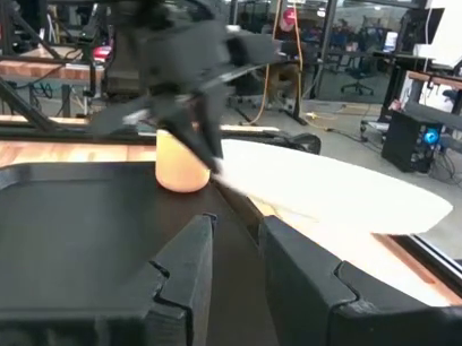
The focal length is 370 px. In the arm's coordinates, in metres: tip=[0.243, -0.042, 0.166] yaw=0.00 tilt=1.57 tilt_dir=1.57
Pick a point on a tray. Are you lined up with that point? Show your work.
Tray: pixel (15, 259)
Where the gripper would land, going straight down: below the image
Gap right in the image ≈ -0.195 m
Gap up in the image ≈ 0.222 m
Image right, in the arm's axes = (cos(yaw), sin(yaw)) = (cos(0.00), sin(0.00)) = (1.000, 0.000)
Image up, in the arm's axes = (-sin(yaw), cos(yaw)) = (0.000, 1.000)
Move = gap right · image right + gap up · image up = -0.195 · (1.000, 0.000) + 0.222 · (0.000, 1.000) = (-0.195, 0.222) m
Target = tip + move = (0.243, -0.042) + (-0.195, 0.222) = (0.048, 0.180) m
Distance to move = √((-0.195)² + 0.222²) = 0.295 m
Lined up (within 0.02 m)? 0.295 ≥ 0.02, so no
